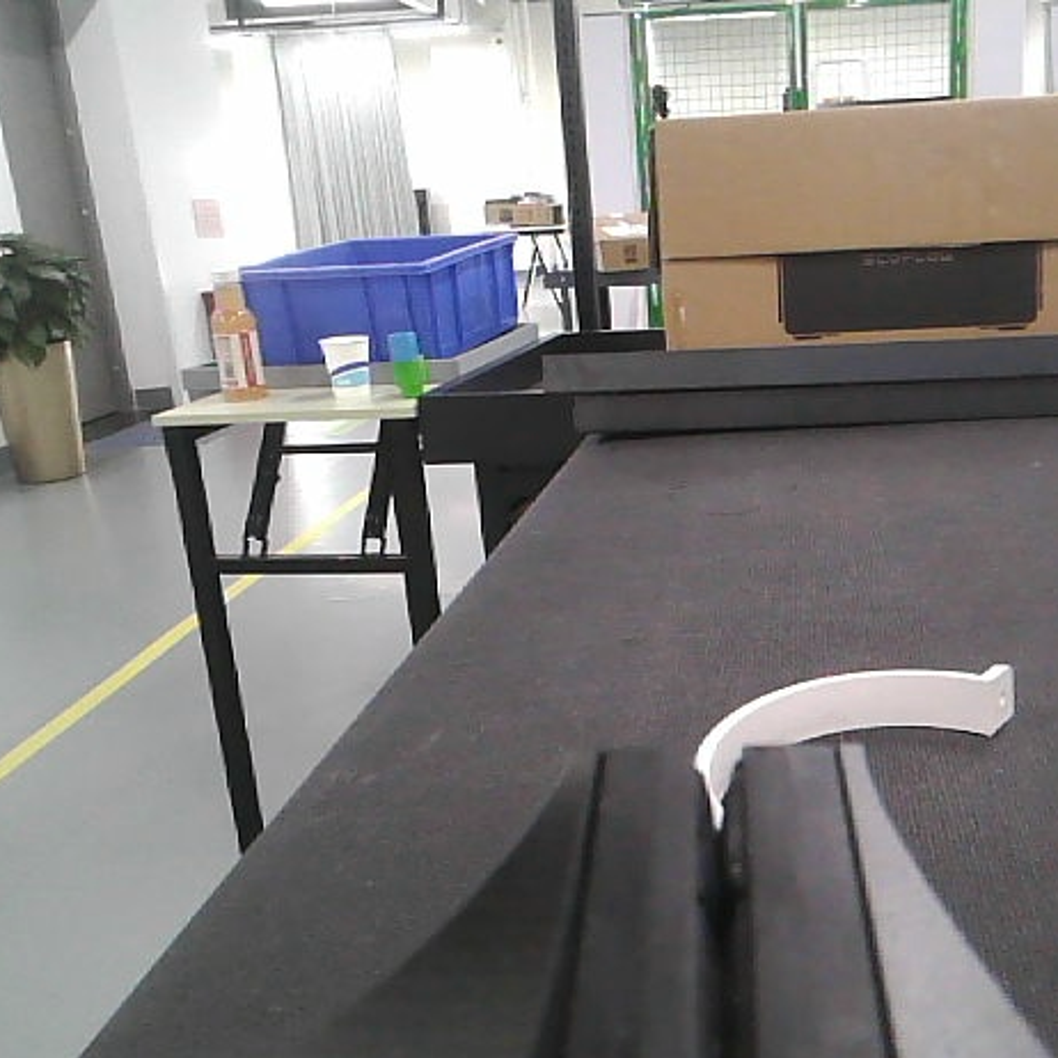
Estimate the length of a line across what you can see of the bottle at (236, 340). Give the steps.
Real size ≈ 19.6 cm
Edges: (227, 274), (244, 399)
Size in pixels = √((244 - 227)² + (399 - 274)²) = 126 px
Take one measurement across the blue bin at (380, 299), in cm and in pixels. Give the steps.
Real size ≈ 45.2 cm
Edges: (251, 304), (517, 294)
Size in pixels = √((517 - 251)² + (304 - 294)²) = 266 px
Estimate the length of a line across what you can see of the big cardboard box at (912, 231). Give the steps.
Real size ≈ 21.5 cm
Edges: (907, 107), (917, 338)
Size in pixels = √((917 - 907)² + (338 - 107)²) = 231 px
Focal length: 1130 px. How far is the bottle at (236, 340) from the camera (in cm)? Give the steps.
Distance = focal length · real size / size in pixels = 1130 · 19.6 / 126 = 175.8 cm
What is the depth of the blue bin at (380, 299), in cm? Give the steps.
Distance = focal length · real size / size in pixels = 1130 · 45.2 / 266 = 192.0 cm
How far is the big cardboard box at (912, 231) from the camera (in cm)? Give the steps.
Distance = focal length · real size / size in pixels = 1130 · 21.5 / 231 = 105.2 cm
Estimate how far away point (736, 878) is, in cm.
8.9
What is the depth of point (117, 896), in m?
1.781
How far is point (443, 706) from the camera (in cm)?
57.0
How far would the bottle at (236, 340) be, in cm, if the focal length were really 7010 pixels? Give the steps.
Distance = focal length · real size / size in pixels = 7010 · 19.6 / 126 = 1090.4 cm
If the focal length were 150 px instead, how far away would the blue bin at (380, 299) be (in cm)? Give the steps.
Distance = focal length · real size / size in pixels = 150 · 45.2 / 266 = 25.5 cm
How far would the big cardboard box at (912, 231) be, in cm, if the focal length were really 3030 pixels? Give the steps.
Distance = focal length · real size / size in pixels = 3030 · 21.5 / 231 = 282.0 cm
